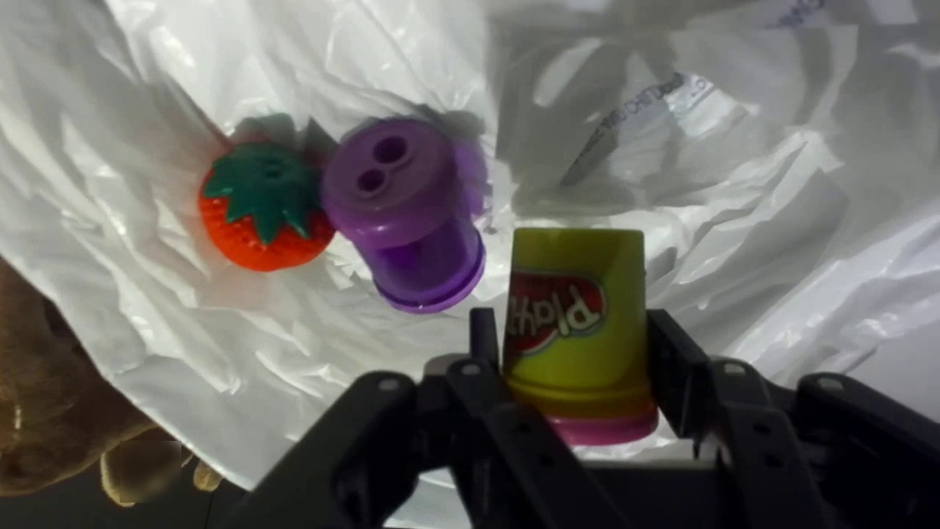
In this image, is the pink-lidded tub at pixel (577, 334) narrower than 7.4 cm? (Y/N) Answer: Y
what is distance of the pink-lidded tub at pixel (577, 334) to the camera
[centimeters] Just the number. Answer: 13.6
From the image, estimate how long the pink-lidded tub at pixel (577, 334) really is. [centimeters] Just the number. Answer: 5.5
